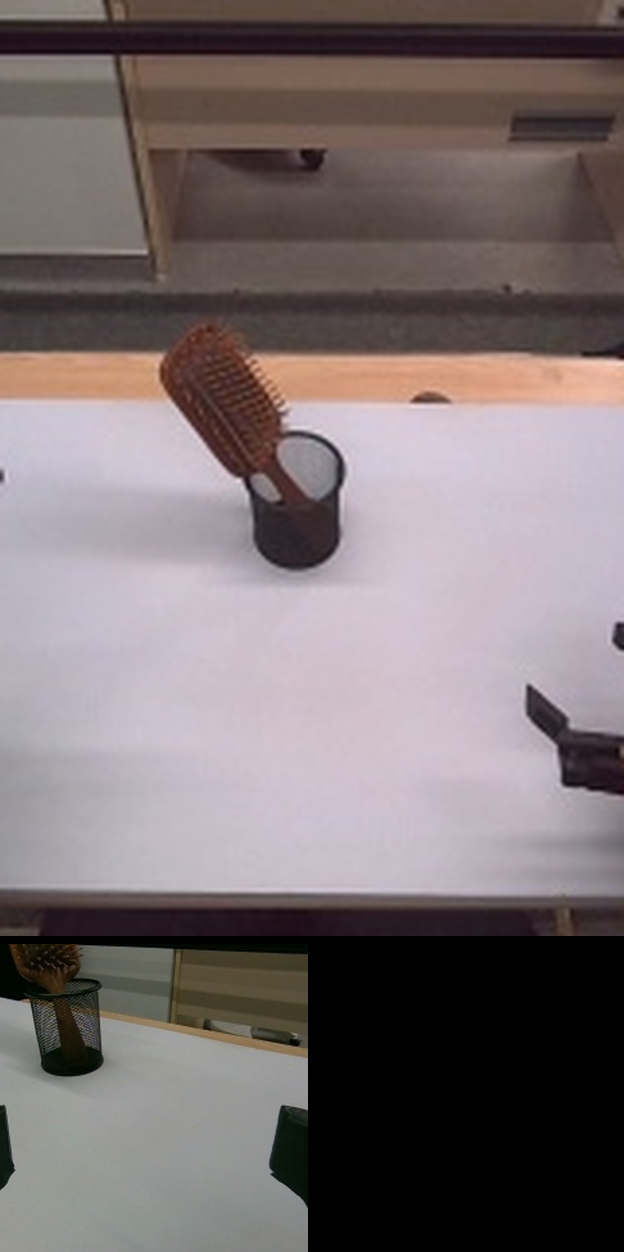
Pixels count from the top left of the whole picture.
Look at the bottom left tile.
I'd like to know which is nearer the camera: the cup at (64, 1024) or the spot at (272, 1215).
The spot at (272, 1215) is closer to the camera.
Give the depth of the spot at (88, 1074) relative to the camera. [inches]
13.4 inches or so.
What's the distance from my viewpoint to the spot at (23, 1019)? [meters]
I'd estimate 0.512 meters.
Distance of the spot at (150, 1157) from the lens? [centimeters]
About 22.8 centimeters.
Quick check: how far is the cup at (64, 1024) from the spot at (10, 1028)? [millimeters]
About 232 millimeters, straight-line.
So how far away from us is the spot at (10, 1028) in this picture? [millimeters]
It's about 469 millimeters away.
